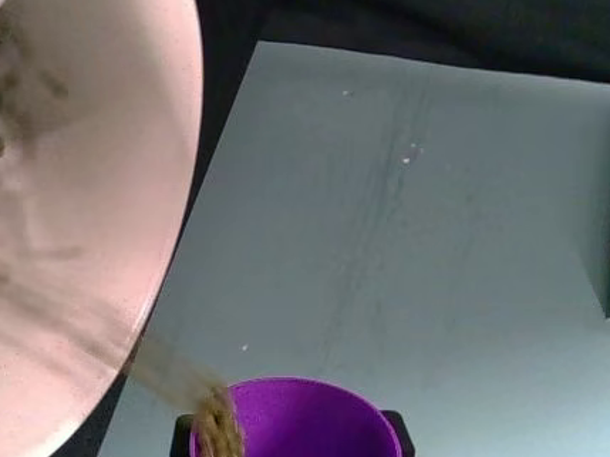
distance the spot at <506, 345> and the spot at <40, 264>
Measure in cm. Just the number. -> 66.7
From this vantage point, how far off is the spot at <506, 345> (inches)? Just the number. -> 29.1
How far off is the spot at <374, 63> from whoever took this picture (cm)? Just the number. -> 88.4
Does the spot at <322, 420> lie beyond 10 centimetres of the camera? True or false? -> true
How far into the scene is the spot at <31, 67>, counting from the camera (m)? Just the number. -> 0.170
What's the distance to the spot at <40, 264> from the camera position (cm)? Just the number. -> 18.3
